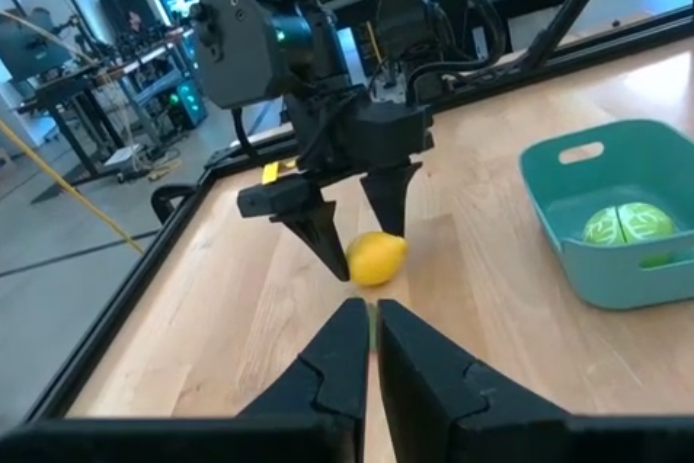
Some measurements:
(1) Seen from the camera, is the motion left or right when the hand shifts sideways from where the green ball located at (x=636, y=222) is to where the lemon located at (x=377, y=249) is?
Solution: left
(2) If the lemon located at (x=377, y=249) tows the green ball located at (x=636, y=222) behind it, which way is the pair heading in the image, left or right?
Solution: left
